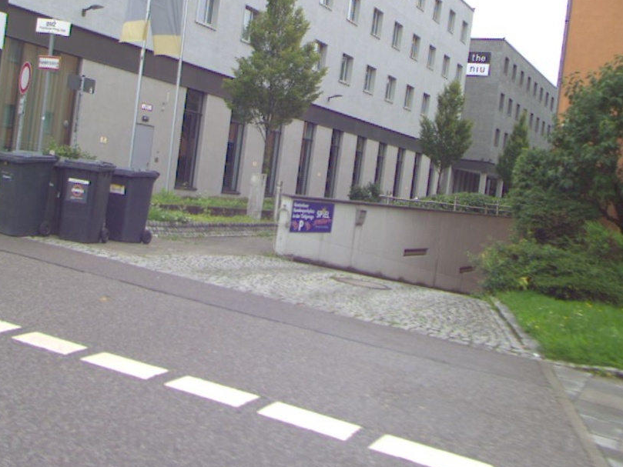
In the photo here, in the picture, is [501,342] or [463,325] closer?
[501,342]

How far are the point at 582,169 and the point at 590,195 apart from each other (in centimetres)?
59

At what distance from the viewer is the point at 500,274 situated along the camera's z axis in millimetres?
10997

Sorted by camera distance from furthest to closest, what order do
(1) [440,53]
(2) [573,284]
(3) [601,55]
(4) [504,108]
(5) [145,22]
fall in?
(4) [504,108]
(1) [440,53]
(5) [145,22]
(3) [601,55]
(2) [573,284]

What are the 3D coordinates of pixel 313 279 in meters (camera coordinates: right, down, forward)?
(0.00, 0.54, 9.45)

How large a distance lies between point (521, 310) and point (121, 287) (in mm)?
4499

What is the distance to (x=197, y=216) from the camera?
48.0 ft

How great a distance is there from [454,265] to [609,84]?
9.96 meters

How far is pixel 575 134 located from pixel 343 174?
29.7m

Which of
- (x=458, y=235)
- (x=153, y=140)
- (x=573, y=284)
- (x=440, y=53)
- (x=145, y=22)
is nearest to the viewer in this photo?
(x=573, y=284)

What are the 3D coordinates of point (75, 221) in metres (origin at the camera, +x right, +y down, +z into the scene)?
(-3.08, -0.16, 9.72)

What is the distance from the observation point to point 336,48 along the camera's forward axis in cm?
3846

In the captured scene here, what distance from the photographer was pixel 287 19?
20895mm

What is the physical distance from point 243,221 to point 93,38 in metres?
11.2

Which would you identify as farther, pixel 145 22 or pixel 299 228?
pixel 145 22

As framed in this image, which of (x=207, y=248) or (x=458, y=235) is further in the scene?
(x=458, y=235)

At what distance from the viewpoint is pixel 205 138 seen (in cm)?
2972

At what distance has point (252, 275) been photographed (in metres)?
9.02

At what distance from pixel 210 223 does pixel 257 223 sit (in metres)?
1.81

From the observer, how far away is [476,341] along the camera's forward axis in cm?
707

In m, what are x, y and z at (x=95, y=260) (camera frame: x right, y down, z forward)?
(-2.43, 0.29, 8.42)

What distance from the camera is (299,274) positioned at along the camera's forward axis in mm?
9919

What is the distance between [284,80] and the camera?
68.7ft
